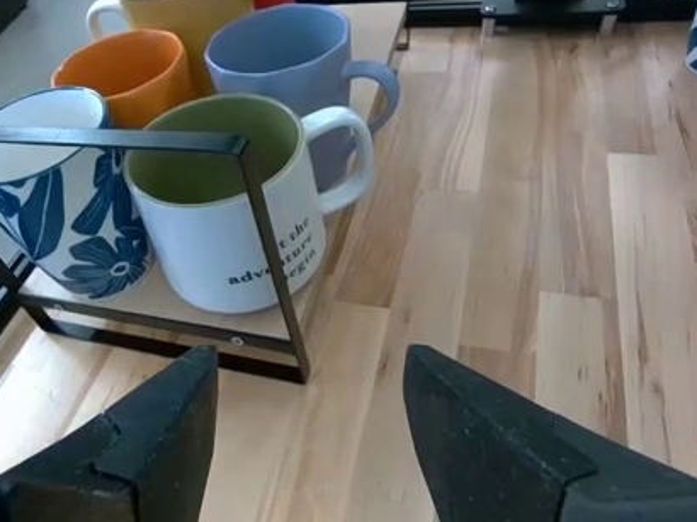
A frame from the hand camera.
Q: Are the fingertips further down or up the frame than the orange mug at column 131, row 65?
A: In the frame, the fingertips appear further down.
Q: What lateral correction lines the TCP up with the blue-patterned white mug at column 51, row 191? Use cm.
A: My estimate is 11.9 centimetres left.
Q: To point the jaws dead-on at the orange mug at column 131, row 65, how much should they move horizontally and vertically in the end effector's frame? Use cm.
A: Move 10.5 centimetres left and 6.3 centimetres up.
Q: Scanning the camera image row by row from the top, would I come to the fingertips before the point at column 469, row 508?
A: Yes.
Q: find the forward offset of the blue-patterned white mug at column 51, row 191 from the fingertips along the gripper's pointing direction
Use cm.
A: Still 17.4 centimetres.
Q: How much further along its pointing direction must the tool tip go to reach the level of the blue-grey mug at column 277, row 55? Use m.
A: About 0.295 metres, forward only.
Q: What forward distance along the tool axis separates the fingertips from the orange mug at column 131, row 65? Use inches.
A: About 12.0 inches.
